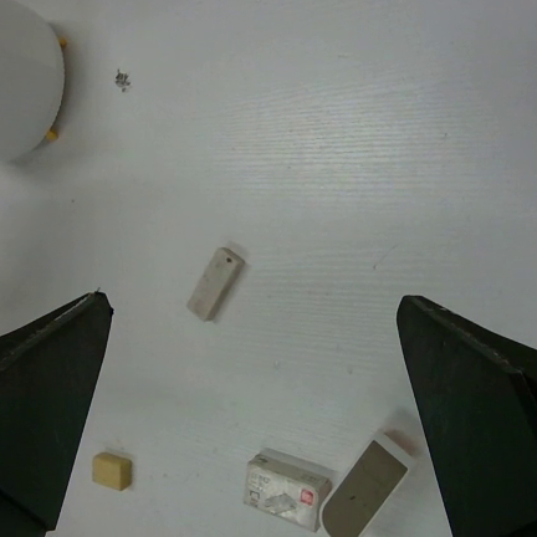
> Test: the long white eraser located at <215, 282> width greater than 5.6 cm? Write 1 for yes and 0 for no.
0
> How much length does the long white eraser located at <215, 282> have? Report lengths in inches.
Probably 2.2 in.
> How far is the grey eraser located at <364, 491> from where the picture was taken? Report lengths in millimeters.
Somewhere near 273 mm.
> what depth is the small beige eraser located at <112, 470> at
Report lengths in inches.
Maybe 15.7 in.
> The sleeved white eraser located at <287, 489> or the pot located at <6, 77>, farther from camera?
The farther one is the pot.
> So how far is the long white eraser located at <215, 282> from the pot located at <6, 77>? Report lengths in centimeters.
That's roughly 23.4 cm.
